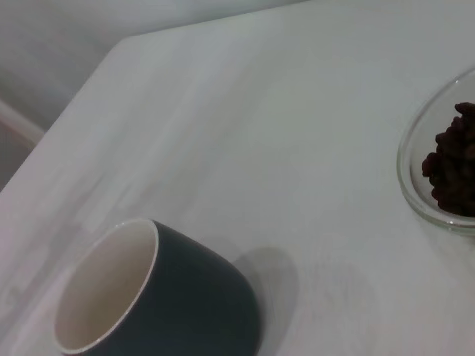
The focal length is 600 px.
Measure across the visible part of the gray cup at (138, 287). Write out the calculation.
True size ≈ 10.8 cm
Opposite edges: (65, 287), (251, 287)
Size in the image = 251 − 65 = 186 px
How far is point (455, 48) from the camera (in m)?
0.398
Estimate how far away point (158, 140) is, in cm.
59.0
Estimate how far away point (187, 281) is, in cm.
30.5
